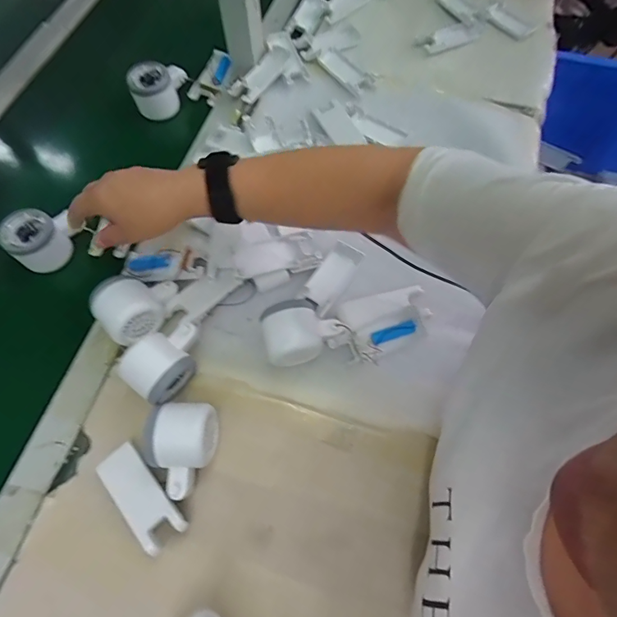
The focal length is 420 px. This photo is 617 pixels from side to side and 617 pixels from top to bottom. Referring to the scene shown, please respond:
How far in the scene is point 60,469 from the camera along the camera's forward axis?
0.410 meters

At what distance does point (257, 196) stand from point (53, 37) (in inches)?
22.16

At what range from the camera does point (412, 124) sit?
0.570 m

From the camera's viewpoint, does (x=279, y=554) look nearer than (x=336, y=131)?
Yes

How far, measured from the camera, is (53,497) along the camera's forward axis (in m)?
0.398

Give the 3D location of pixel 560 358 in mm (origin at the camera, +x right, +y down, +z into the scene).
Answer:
(144, 29, 241)

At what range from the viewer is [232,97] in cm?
58.9

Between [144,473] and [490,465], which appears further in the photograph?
[144,473]

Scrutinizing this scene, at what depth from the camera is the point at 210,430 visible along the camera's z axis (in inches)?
15.70

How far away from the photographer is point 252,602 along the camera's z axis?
1.201 feet

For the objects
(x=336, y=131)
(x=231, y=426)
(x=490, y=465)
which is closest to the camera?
(x=490, y=465)

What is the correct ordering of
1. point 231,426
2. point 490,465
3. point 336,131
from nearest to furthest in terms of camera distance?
point 490,465
point 231,426
point 336,131

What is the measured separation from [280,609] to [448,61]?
706mm

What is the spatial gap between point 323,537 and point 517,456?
21.6 centimetres

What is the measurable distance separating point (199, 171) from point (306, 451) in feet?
0.932

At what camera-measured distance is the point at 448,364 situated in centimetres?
44.0

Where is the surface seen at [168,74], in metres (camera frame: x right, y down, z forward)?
(-0.190, -0.316, 0.566)

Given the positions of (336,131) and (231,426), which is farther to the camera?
(336,131)

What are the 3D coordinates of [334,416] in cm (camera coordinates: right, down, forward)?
(2.6, 11.2, 43.2)

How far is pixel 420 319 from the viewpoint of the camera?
45.5 cm

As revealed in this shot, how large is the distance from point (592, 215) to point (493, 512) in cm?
18.5

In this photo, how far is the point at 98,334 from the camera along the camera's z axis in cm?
45.7

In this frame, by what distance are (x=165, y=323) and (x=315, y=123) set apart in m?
0.331
